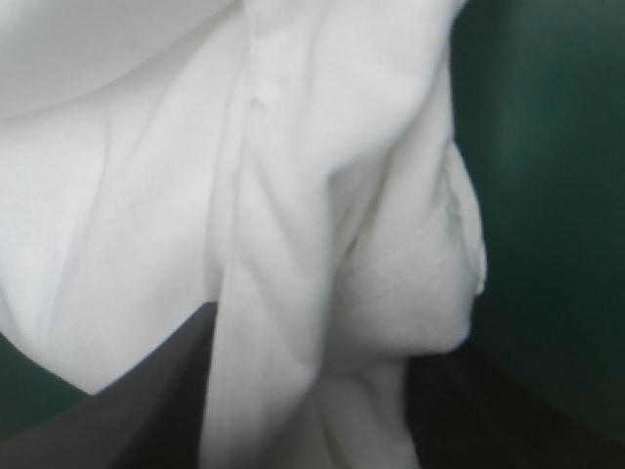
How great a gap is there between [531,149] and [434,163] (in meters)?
0.03

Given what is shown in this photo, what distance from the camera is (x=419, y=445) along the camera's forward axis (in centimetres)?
10.6

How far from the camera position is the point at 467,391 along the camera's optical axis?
3.19 inches

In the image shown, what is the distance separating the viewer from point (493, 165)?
10.9cm

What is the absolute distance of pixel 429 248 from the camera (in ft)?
0.30

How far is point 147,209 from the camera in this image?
137mm

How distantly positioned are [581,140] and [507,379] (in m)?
0.05

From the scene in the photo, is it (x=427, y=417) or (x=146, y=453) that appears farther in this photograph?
(x=427, y=417)

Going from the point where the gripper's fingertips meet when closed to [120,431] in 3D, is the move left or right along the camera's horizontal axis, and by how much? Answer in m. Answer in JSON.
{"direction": "left", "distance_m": 0.027}

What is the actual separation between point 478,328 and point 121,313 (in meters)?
0.10

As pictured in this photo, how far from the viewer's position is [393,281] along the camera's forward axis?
9.1cm

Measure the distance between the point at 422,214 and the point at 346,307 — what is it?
23mm

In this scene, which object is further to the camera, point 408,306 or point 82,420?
point 408,306

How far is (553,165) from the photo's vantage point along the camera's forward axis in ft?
0.34

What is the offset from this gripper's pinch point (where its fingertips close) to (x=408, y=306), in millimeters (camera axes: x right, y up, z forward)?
(17, 14, -30)

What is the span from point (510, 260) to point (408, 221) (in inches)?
1.45

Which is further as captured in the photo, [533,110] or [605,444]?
[533,110]

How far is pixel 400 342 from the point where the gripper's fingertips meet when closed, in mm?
32

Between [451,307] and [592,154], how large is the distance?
1.70 inches

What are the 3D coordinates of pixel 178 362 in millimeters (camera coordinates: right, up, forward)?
(-24, -28, 88)

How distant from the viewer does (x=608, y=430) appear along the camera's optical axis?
111 mm

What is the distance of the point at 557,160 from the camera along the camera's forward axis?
103mm

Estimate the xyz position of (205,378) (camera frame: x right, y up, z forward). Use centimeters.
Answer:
(-2.1, -3.3, 9.7)

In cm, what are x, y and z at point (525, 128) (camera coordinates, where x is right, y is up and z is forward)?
(4.6, 1.8, 10.4)
